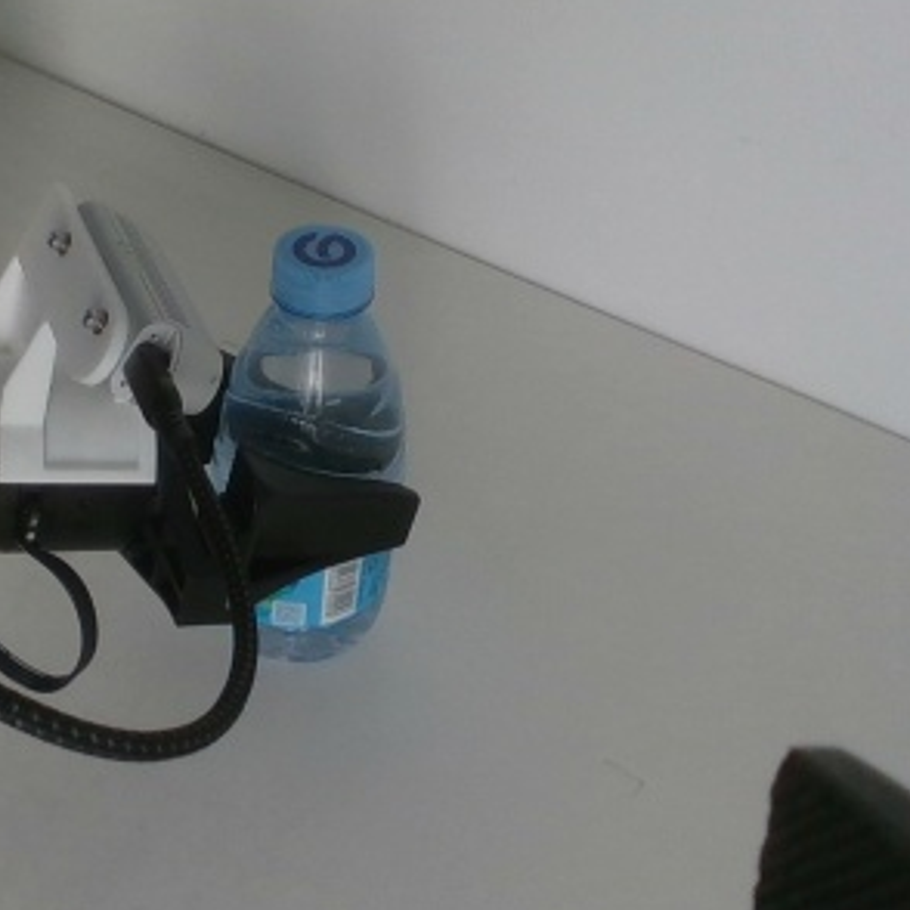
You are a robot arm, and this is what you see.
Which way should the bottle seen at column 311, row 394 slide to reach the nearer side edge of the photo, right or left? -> Left.
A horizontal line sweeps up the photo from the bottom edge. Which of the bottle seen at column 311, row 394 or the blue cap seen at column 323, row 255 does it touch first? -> The bottle.
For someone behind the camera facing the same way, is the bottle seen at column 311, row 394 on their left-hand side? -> Yes.
